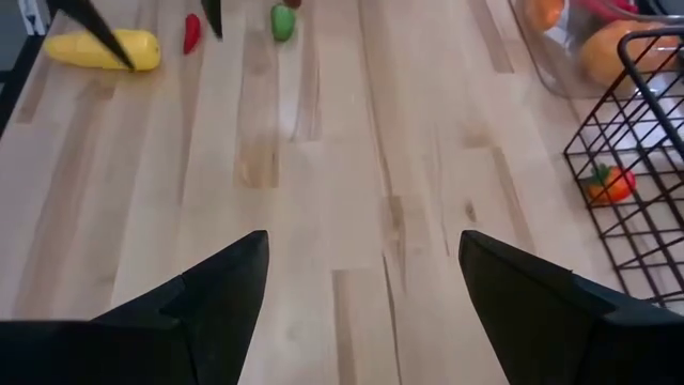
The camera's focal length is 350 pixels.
> I need to know: is the surface at 279,242 over 0.6 m from the camera?
no
> Find the distance between the surface at 485,294 and the camera.
0.096 m
> Is the surface at 342,349 further away from the camera than the surface at 364,129?
no
> How far is the surface at 342,349 from the surface at 485,294?
0.192 m
> What's the camera depth reading for the surface at 241,324?
0.082 m
> What's the camera depth reading for the surface at 322,172?
0.328 m
> Between the surface at 322,172 and the surface at 279,242, how far is it?
0.077 m
